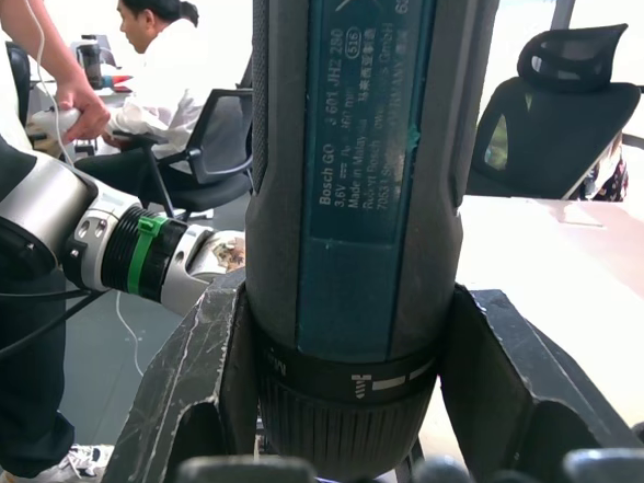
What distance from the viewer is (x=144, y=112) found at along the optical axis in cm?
128.1

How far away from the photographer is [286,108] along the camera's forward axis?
0.061 meters

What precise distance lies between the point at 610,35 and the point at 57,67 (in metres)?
1.221

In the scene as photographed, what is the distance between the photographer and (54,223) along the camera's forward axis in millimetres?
249

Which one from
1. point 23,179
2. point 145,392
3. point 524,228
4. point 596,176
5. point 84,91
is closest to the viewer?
point 145,392

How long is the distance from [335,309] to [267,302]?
1.2 cm

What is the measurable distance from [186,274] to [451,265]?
21.3 centimetres

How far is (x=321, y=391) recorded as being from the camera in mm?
75

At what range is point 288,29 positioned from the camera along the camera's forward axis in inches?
2.27

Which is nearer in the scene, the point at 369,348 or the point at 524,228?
the point at 369,348

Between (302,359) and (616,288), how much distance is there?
482 mm

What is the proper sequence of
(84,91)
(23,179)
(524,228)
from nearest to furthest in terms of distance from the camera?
(23,179) → (524,228) → (84,91)

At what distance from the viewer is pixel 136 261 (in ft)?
0.854

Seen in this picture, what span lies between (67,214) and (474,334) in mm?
259

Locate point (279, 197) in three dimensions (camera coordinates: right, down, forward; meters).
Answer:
(-0.006, -0.007, 0.064)

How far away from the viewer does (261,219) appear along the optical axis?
6.8cm

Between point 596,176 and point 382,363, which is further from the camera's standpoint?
point 596,176

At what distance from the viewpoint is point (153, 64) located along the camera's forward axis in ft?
4.358

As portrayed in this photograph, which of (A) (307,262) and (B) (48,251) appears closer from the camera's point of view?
(A) (307,262)

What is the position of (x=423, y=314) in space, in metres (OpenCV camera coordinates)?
(0.017, 0.012, 0.071)

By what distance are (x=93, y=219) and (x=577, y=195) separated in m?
1.111

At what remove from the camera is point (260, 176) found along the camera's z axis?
6.6 cm

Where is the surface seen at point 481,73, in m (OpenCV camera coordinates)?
(0.023, -0.024, 0.061)
